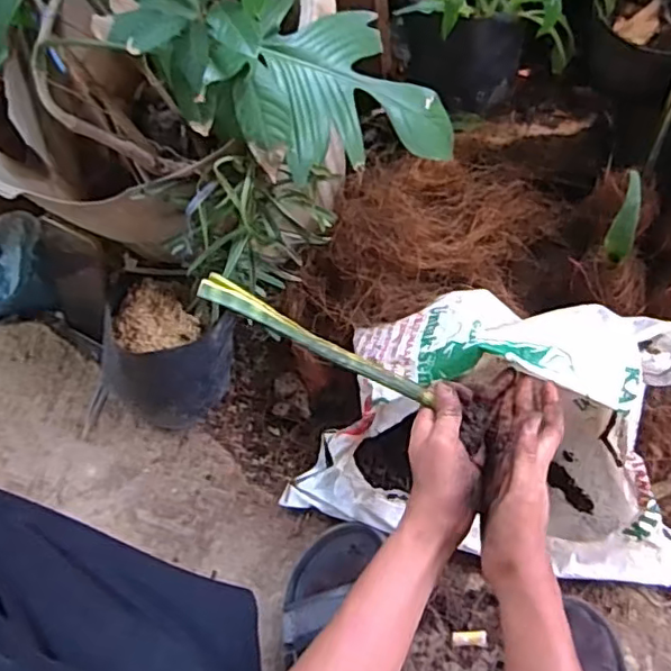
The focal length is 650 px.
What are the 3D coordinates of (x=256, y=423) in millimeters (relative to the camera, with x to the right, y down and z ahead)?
(-89, 100, 748)

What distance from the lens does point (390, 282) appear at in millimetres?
678

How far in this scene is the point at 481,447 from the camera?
1.826 ft

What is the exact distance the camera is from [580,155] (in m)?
0.765

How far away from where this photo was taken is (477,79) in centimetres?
71.3

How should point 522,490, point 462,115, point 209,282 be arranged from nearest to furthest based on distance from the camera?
point 522,490 < point 209,282 < point 462,115

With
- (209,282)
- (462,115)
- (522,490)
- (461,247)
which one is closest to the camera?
(522,490)

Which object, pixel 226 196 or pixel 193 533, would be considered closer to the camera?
pixel 226 196

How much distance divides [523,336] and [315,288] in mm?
235

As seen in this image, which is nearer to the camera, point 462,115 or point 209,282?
point 209,282

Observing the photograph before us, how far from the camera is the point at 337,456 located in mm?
640

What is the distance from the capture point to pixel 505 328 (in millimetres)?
606

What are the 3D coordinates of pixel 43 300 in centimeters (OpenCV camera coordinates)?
(-36.9, -4.4, 84.8)

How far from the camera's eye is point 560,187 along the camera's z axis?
0.744m

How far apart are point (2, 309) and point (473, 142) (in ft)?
1.980

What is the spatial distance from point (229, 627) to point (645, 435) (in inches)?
19.73

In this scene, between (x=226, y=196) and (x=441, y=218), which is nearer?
(x=226, y=196)

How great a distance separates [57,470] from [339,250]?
0.391 m

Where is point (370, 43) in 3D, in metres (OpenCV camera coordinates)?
(0.032, -0.264, 0.584)

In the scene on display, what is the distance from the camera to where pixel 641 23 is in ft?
2.238

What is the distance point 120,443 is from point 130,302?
16.1cm

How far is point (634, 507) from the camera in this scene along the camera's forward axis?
0.614 meters

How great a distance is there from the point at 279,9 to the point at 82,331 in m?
0.453
